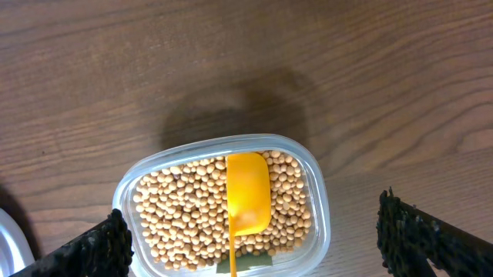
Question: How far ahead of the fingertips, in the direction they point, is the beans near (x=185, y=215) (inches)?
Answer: 3.5

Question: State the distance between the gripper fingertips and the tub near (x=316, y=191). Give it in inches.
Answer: 4.3

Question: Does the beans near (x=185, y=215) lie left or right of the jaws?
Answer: left

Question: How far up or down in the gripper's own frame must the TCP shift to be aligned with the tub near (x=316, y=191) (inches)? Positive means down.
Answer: 1.8

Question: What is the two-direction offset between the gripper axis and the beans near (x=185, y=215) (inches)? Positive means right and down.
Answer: [-1.9, 2.9]

